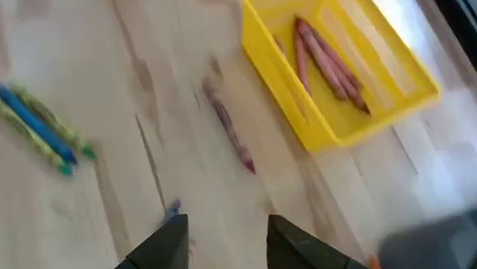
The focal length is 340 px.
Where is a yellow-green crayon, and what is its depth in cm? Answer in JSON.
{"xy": [74, 138], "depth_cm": 27.1}
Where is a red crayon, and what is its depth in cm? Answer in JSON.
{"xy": [207, 85], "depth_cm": 30.5}
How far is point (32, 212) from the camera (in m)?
0.25
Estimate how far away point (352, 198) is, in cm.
29.2
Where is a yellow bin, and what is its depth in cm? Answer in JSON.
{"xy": [398, 84], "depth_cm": 29.3}
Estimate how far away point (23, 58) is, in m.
0.29
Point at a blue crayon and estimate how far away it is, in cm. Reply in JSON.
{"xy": [41, 130], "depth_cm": 26.6}
